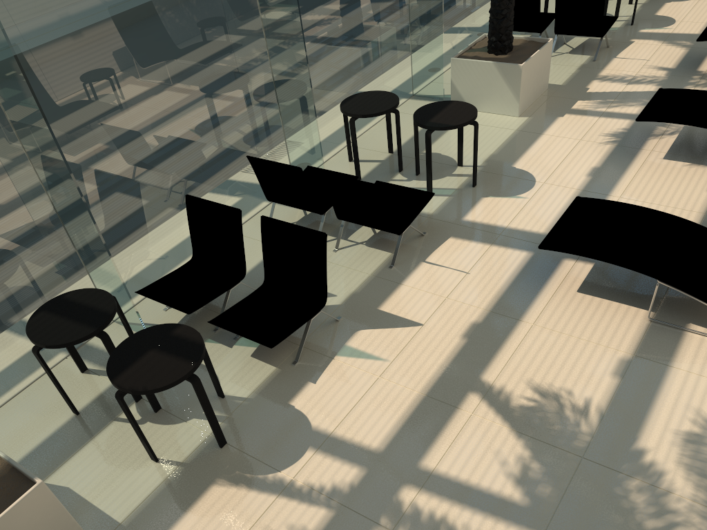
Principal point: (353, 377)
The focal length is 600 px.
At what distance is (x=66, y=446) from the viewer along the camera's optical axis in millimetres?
4710

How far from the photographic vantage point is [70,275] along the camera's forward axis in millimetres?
5245

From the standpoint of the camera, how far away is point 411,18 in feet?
26.6

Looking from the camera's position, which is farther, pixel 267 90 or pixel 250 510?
pixel 267 90

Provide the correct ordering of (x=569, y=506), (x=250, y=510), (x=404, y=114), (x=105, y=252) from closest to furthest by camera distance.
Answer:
(x=569, y=506) → (x=250, y=510) → (x=105, y=252) → (x=404, y=114)

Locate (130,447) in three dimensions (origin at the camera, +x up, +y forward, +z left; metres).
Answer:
(-0.54, 4.62, 1.71)

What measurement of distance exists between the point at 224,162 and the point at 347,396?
10.2 ft

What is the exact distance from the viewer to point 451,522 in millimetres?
3855

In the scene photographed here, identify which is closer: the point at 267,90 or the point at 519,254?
the point at 519,254

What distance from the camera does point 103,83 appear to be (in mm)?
4916

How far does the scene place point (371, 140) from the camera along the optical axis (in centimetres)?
794

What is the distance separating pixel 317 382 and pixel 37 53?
10.5 ft

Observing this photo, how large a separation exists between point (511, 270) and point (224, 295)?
2.76m

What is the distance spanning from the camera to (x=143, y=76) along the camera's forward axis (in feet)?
17.0

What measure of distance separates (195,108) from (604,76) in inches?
236

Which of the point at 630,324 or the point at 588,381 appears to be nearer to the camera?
the point at 588,381

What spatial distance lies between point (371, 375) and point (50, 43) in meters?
3.46

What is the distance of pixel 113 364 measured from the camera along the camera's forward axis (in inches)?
163

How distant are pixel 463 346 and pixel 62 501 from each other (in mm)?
3287

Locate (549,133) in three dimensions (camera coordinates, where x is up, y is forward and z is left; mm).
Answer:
(3030, 7489, -2435)

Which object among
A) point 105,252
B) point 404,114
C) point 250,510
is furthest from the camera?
point 404,114

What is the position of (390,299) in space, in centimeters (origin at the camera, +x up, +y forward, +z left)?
(71, 553, -34)

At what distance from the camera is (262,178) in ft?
20.3
